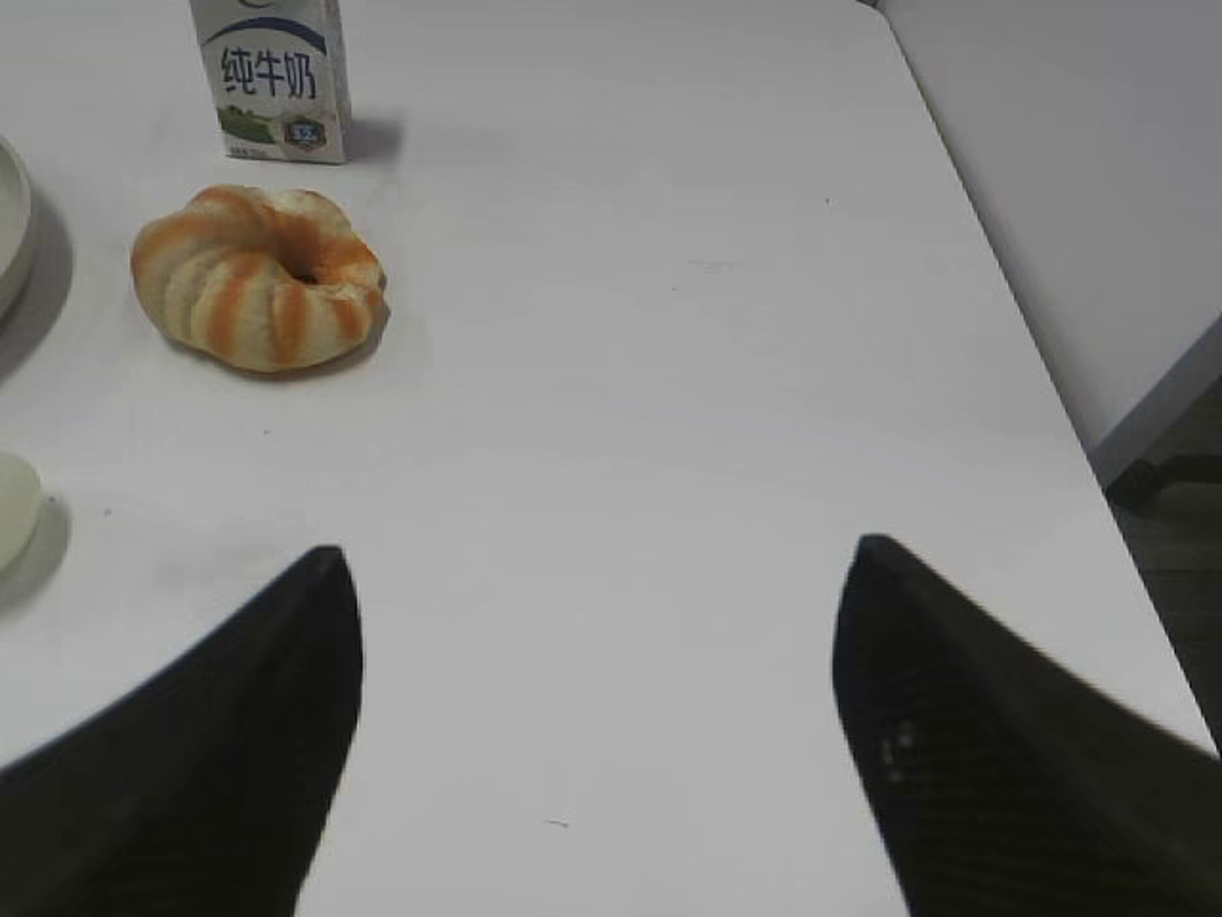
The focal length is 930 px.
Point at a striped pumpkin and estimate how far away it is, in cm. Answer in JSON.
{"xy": [258, 276], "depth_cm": 39.4}
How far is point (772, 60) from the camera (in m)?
0.614
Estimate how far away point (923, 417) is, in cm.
42.8
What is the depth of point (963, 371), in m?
0.449
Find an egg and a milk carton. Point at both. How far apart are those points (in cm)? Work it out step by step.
Egg: pixel (18, 509), depth ≈ 33.8 cm
Milk carton: pixel (272, 79), depth ≈ 47.2 cm
Difference in the image plane ≈ 20.7 cm
Depth difference = 47.2 - 33.8 = 13.4 cm
Total distance = √(difference in the image plane² + depth difference²) = √(20.7² + 13.4²) = 24.7 cm
